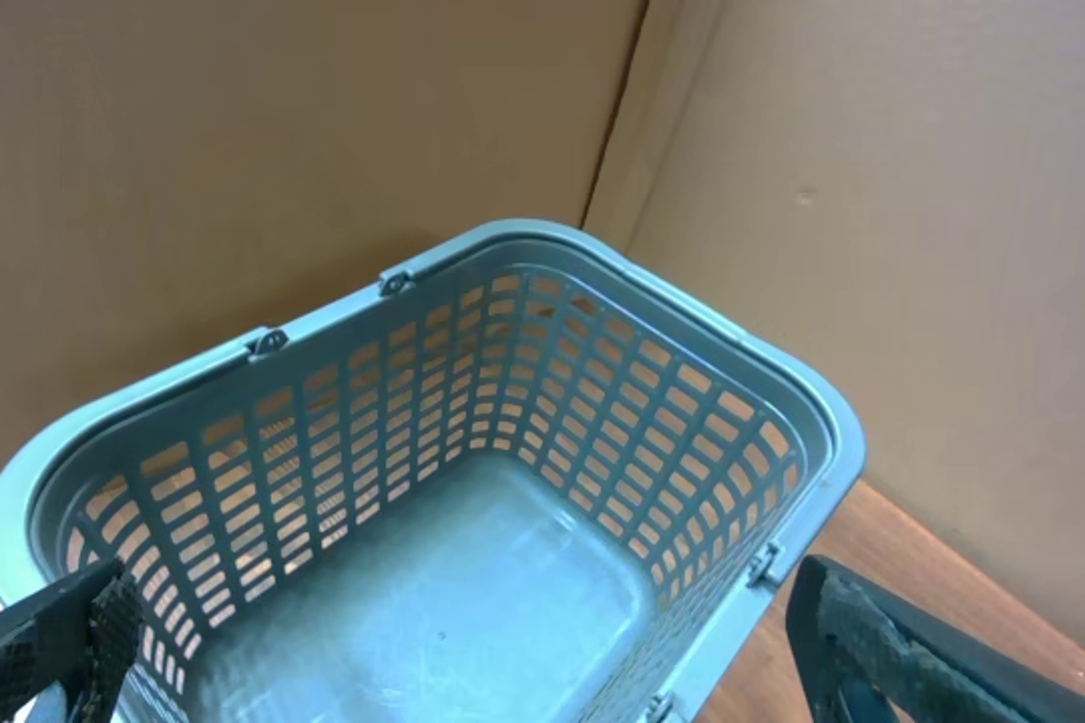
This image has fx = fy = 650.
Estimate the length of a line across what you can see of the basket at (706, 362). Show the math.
Actual span ≈ 44.9 cm
Edge pixels: (3, 470), (860, 470)
Span in pixels = 860 - 3 = 857 px
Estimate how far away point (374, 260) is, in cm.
65.6
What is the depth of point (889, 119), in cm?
62.2
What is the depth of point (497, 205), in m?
0.719
